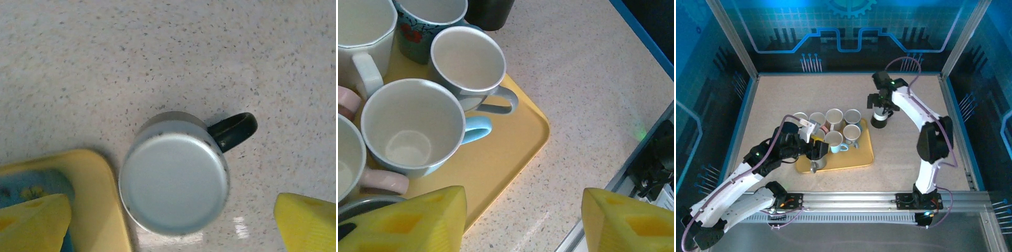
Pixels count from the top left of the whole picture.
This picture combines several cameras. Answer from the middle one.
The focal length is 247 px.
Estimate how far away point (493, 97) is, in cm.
37.0
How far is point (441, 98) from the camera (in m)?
0.235
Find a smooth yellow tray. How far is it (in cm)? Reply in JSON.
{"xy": [513, 141], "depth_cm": 35.5}
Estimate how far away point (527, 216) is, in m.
0.324
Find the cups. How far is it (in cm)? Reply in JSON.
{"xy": [413, 129], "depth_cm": 28.9}
